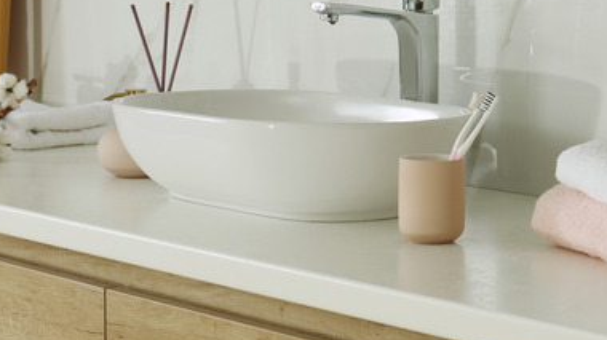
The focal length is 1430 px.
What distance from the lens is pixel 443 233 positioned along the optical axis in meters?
1.35

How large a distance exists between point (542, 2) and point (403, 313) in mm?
614

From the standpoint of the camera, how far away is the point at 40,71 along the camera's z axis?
241 cm

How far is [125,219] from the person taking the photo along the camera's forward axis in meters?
1.50

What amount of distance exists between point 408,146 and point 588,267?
0.84ft

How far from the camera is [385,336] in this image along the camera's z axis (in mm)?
1199

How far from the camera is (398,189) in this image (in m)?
1.43

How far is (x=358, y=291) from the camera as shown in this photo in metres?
1.19

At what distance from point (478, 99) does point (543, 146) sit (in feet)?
0.73

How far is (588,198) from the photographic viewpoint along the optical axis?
1291mm

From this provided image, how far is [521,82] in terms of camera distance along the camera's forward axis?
1.69 m

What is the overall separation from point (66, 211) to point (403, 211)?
39 cm

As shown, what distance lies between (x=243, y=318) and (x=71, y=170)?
575 mm

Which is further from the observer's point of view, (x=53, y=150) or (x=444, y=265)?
(x=53, y=150)

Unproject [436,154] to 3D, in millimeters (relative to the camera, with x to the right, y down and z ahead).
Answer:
(138, -16, 1470)

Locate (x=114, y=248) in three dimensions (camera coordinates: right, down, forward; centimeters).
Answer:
(-19, 8, 143)

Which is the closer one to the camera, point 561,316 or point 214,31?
point 561,316

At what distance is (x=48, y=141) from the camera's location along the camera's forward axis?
1998 mm

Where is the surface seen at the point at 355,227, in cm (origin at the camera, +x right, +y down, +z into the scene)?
(5, 6, 146)

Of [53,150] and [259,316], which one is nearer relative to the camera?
[259,316]

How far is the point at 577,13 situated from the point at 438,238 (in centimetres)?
40

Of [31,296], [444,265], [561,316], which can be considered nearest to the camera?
[561,316]

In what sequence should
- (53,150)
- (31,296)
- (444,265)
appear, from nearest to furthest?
1. (444,265)
2. (31,296)
3. (53,150)
